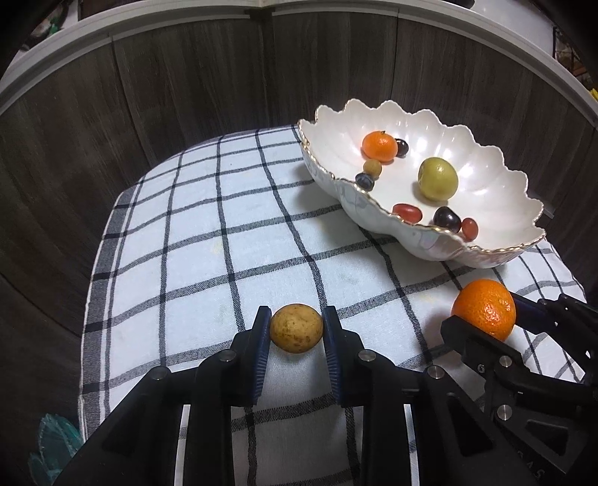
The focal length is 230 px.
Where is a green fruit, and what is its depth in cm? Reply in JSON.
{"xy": [437, 176], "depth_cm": 18.9}
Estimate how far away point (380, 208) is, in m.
0.132
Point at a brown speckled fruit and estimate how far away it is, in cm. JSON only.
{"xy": [295, 326], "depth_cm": 10.3}
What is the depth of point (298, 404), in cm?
11.6
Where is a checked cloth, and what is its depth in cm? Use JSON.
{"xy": [227, 230], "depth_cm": 20.6}
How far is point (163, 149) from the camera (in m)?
0.407
